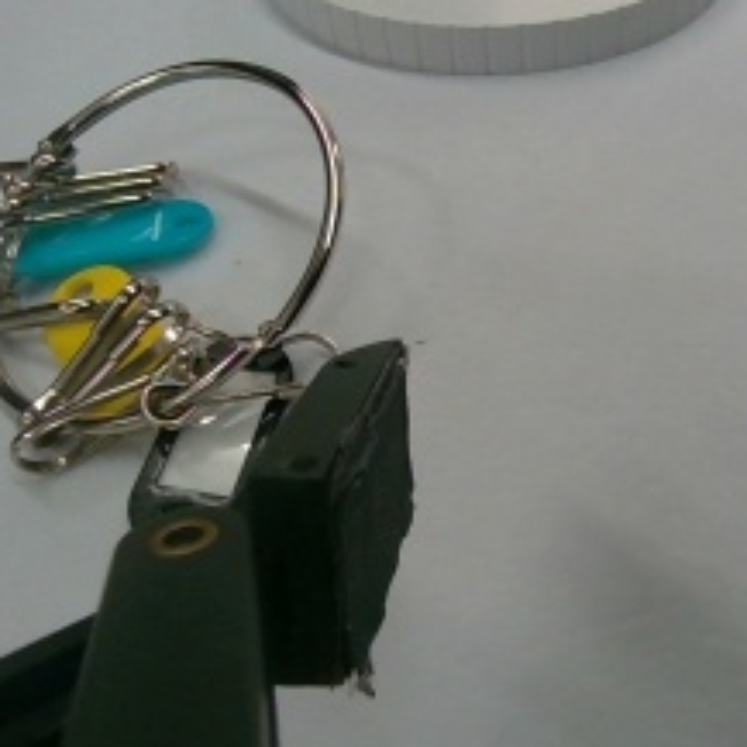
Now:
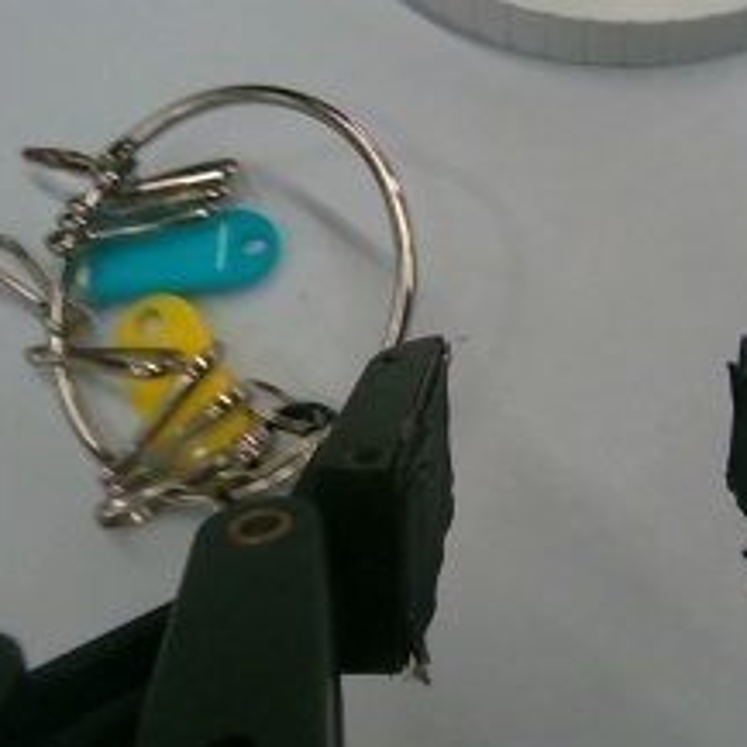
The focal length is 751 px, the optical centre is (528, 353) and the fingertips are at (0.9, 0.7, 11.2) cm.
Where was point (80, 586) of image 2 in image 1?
out of view
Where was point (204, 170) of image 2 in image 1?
[141, 165]
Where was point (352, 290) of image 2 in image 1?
[288, 254]
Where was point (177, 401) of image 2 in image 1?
[104, 330]
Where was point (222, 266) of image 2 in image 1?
[156, 236]
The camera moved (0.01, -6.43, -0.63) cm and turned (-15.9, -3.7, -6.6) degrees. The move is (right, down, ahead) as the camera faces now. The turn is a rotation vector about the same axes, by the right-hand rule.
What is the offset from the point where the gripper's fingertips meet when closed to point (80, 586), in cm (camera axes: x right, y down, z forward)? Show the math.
Match in image 1: out of view, so can't triangulate
Estimated depth ≈ 15.3 cm
Right of the camera = (x − centre x) × depth / focal length = (80 − 528) × 15.3 / 751 = -9.1 cm
Down from the camera = (y − centre y) × depth / focal length = (586 − 353) × 15.3 / 751 = 4.7 cm
From the fingertips = (right, down, depth) − fingertips = (-9.1, 4.7, 15.3) − (0.9, 0.7, 11.2) = (-10.0, 4.0, 4.1) cm
Between the fingers? no
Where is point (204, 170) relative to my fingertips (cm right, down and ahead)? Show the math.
Match in image 1: (141, 165)
Lens distortion: small
Corrected for the turn = (141, 165) rotated by (15.9, 3.7, 6.6) degrees = (195, -116)
Disparity in y = -116 − 170 = -286 px
Pixels from centre = -116 − 353 = -469 px
Depth = (focal length × move down − pixels from centre × move ahead) / disparity = (751 × (-6.43) − (-469) × (-0.63)) / (-286) = (-4828.93 − 295.47) / (-286) = -5124.4 / (-286) = 17.9 cm
Right of the camera = (x − centre x) × depth / focal length = (204 − 528) × 17.9 / 751 = -7.7 cm
Down from the camera = (y − centre y) × depth / focal length = (170 − 353) × 17.9 / 751 = -4.4 cm
From the fingertips = (right, down, depth) − fingertips = (-7.7, -4.4, 17.9) − (0.9, 0.7, 11.2) = (-8.6, -5.1, 6.7) cm
Between the fingers? no
